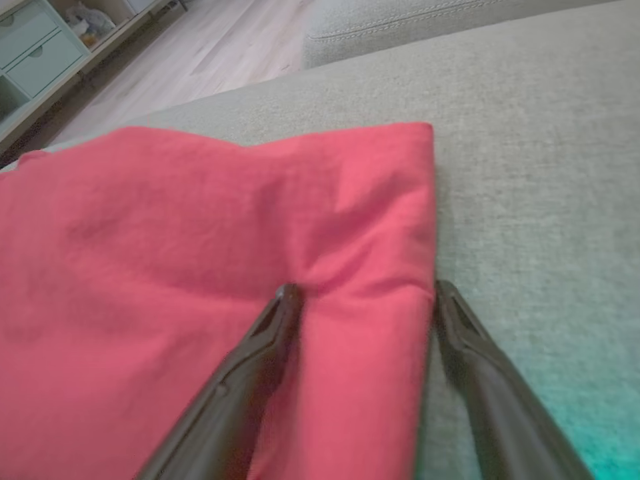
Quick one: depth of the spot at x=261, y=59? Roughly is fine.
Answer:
It's roughly 141 cm from the lens.
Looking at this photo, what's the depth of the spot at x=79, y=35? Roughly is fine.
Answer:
207 cm.
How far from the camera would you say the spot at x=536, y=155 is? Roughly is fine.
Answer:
That's 11 cm.
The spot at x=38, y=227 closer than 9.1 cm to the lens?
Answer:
no
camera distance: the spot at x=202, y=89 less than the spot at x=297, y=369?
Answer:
no
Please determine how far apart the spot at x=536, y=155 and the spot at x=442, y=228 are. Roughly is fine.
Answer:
Around 5 cm.
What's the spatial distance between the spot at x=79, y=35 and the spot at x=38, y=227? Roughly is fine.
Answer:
Around 261 cm.
